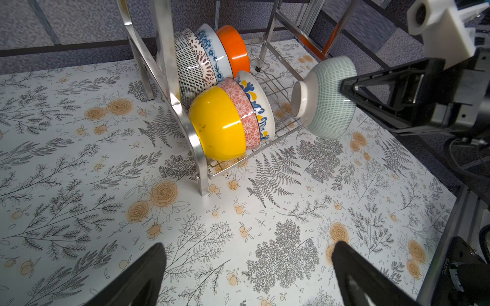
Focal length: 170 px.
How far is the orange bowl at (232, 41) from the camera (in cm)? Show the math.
Physical size ≈ 3.7 cm
Edges: (226, 53), (245, 45)
Size in the image = √((245 − 226)² + (53 − 45)²) = 21 px
Depth = focal length × physical size / size in the image = 170 × 3.7 / 21 = 30.0 cm
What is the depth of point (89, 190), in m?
0.259
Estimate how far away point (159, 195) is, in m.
0.282
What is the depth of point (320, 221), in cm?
33.4
